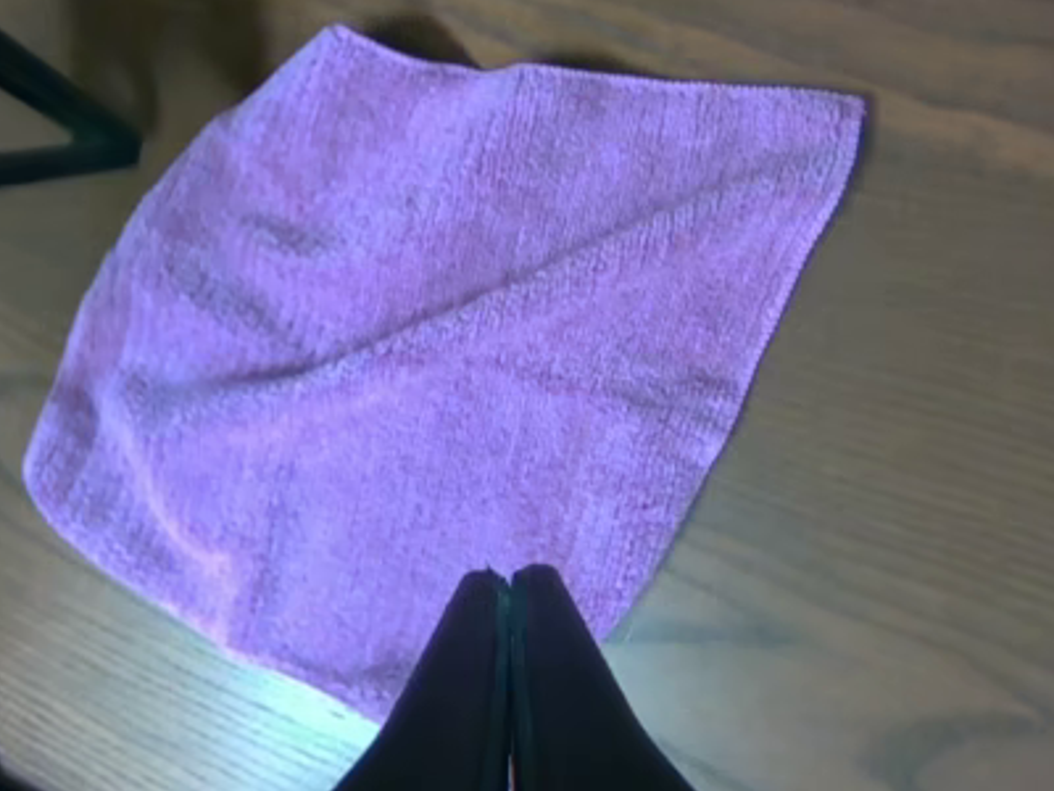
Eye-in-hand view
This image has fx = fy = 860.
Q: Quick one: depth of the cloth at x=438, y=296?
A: 0.352 m.
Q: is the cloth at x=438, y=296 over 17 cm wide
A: Yes.
